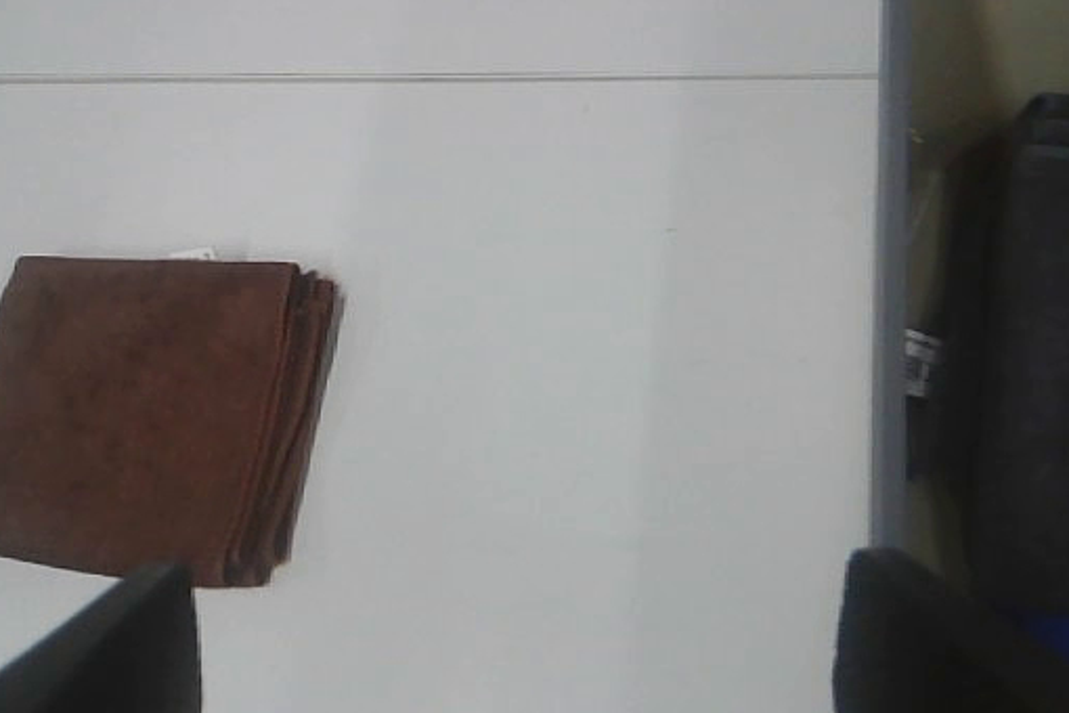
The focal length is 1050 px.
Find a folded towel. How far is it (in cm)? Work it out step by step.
Position in the image: (135, 418)
Opposite edges: (106, 575), (161, 261)
Span in pixels = √((161 - 106)² + (575 - 261)²) = 319 px
Real span ≈ 15.1 cm
Distance from the camera = focal length × real span / span in pixels = 1050 × 15.1 / 319 = 49.7 cm
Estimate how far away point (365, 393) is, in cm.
48.9
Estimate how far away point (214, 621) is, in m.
0.461
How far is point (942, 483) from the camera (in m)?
0.396
